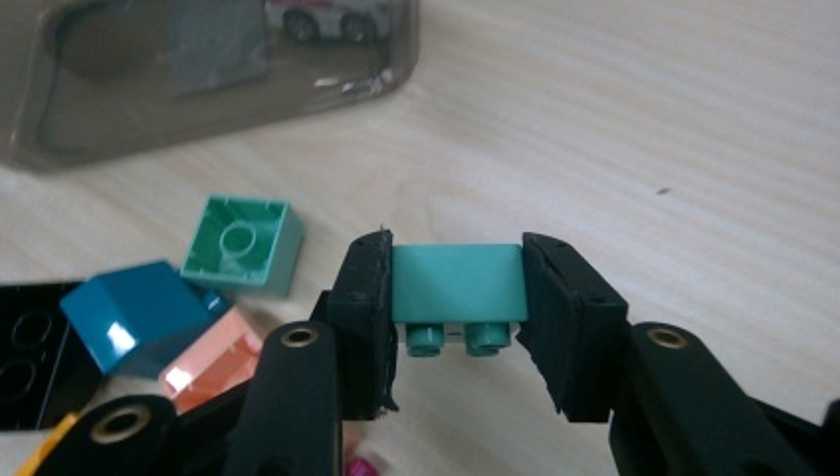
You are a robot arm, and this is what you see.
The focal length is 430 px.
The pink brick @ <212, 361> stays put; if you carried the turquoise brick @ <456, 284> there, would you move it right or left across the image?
left

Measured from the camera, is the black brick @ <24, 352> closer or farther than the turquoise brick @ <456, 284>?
farther

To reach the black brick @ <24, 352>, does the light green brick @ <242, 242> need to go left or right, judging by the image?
left

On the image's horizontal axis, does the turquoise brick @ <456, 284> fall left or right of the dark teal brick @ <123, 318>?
right

